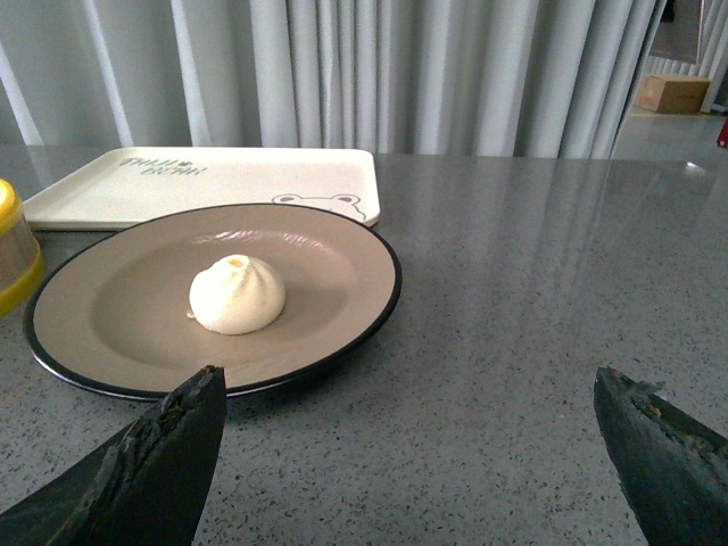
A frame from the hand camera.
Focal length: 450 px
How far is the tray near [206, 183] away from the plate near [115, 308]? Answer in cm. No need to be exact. About 33 centimeters
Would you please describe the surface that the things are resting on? They are resting on a grey, speckled, slightly shiny tabletop.
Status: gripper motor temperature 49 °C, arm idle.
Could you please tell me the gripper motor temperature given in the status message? The gripper motor temperature is 49 °C.
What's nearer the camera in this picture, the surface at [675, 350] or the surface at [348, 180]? The surface at [675, 350]
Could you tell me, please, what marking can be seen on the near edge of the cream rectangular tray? It has a simple line drawing of an animal's face, which looks like a bear or a frog.
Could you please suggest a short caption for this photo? A pale bun on a round plate
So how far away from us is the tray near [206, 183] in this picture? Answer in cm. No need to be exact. About 58 centimeters
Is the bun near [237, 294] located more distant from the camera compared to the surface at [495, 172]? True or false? False
